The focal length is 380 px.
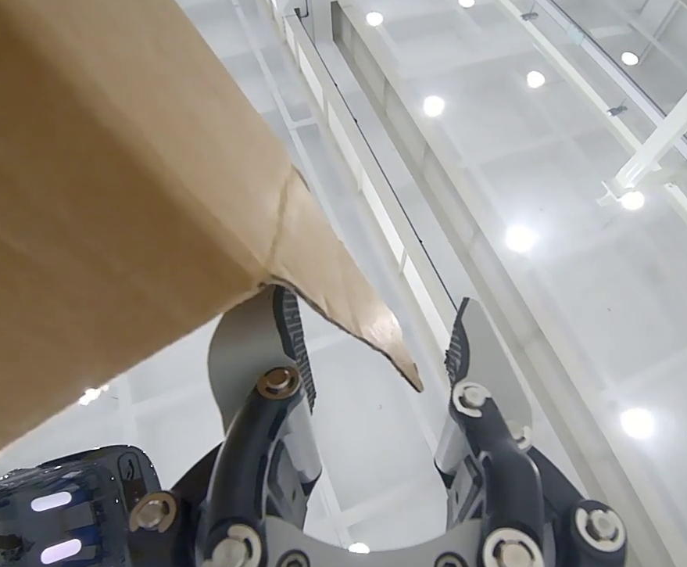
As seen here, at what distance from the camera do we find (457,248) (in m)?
4.44

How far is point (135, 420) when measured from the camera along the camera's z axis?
13.290ft

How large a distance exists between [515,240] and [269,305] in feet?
14.19

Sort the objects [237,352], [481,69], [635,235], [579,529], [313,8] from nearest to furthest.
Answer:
1. [579,529]
2. [237,352]
3. [635,235]
4. [481,69]
5. [313,8]

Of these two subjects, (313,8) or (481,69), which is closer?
(481,69)

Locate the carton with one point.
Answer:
(37, 145)

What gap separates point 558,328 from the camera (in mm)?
3575

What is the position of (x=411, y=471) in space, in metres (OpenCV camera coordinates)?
(0.705, 1.953, 3.721)

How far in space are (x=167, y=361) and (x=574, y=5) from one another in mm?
6618

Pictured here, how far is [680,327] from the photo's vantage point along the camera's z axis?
10.816 ft

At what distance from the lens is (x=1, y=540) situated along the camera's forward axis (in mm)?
343

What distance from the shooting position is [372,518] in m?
3.58

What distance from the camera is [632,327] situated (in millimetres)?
3404

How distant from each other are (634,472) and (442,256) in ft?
9.26

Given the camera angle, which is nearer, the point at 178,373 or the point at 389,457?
the point at 389,457

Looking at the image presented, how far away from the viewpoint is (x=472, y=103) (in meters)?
4.64

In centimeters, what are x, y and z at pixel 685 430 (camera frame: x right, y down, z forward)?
(311.3, 132.4, 299.1)

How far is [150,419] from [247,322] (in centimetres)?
471.6
